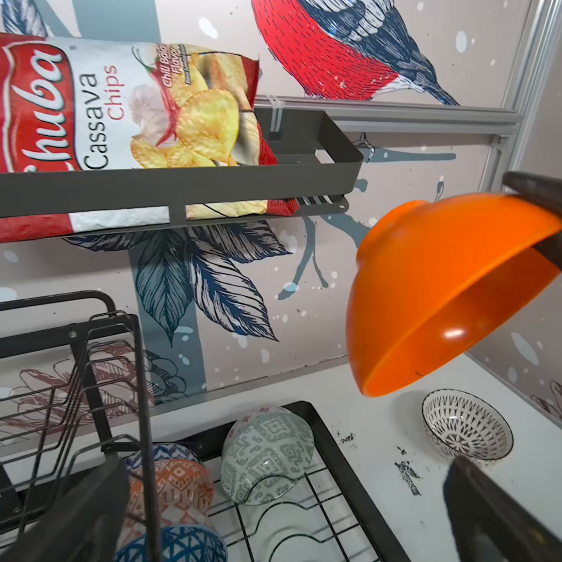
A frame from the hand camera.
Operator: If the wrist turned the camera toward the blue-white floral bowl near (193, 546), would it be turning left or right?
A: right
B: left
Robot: B
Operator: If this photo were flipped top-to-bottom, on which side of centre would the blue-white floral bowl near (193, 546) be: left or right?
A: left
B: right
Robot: A
